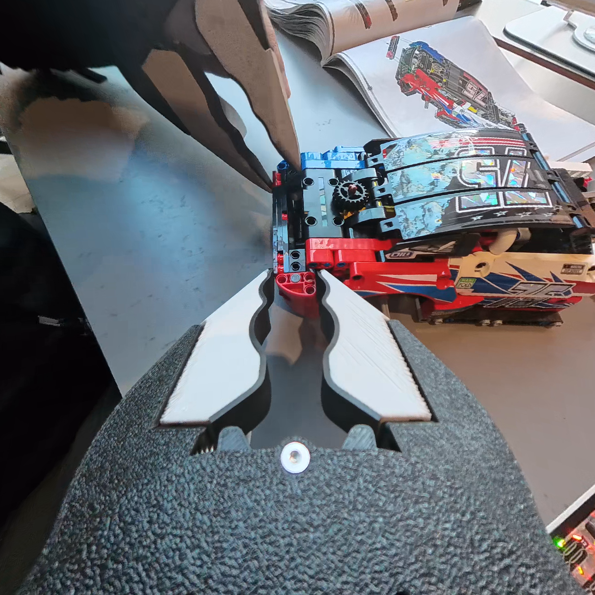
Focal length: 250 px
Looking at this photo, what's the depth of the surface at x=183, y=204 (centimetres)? Seen from the camera, the surface at x=183, y=204 lies at a depth of 21.9 cm.
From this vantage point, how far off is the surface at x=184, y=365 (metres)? In this image, the depth of the surface at x=184, y=365 is roughly 0.077 m.
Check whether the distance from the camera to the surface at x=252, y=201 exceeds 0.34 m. no
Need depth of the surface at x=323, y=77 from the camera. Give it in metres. Along the camera's viewing axis, the surface at x=323, y=77 is 0.308 m out.
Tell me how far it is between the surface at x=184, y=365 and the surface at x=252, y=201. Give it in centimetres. The surface at x=252, y=201 lies at a distance from the surface at x=184, y=365 of about 18.0 cm.
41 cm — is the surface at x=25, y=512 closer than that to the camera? yes
